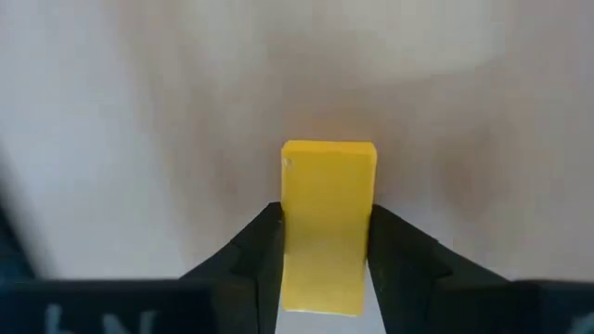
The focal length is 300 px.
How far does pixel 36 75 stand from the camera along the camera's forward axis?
0.356 feet

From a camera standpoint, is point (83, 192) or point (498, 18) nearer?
point (498, 18)

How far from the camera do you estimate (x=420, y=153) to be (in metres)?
0.105

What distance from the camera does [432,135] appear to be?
0.103m

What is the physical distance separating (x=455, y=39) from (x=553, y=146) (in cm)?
5.1

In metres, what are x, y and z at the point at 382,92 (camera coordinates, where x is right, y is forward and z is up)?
(0.029, 0.100, 0.025)

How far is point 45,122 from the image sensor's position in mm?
114

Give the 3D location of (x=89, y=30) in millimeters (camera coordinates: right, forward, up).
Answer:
(-72, 102, 47)

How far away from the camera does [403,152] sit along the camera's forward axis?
0.105 meters

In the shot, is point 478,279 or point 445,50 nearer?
point 478,279

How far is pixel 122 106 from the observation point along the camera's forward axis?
0.109 meters

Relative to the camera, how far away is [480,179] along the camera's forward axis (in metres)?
0.106

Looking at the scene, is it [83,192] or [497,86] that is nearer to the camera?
[497,86]

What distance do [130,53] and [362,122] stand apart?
84 mm

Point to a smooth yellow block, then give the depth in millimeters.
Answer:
(327, 223), 97 millimeters

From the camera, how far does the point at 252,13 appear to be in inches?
3.79

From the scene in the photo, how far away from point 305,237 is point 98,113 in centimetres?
8.9

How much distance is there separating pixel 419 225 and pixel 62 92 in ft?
0.467
